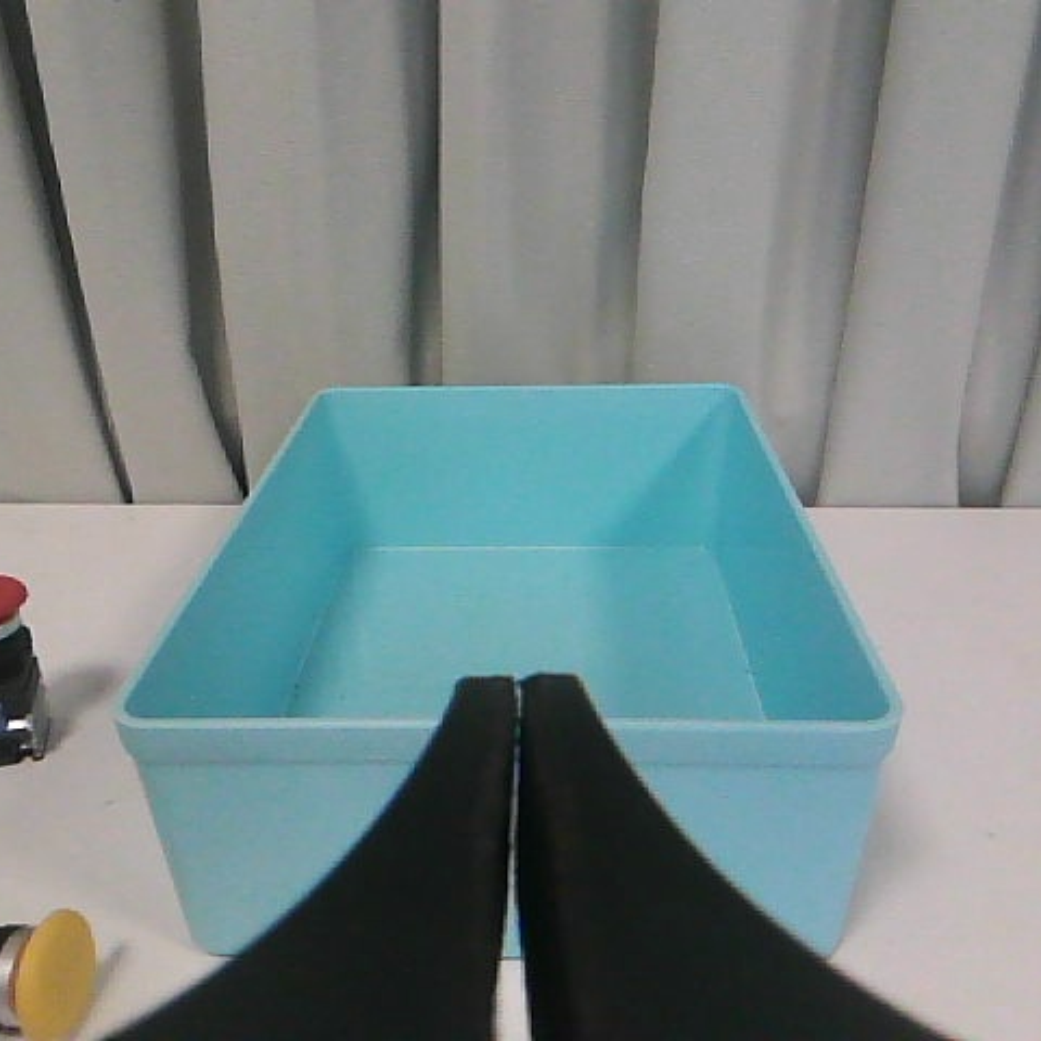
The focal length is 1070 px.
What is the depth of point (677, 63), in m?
0.537
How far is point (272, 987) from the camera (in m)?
0.060
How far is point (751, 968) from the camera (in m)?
0.064
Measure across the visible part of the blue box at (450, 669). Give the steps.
Real size ≈ 23.7 cm
Opposite edges: (142, 669), (881, 669)
Apparent size = 881 − 142 = 739 px
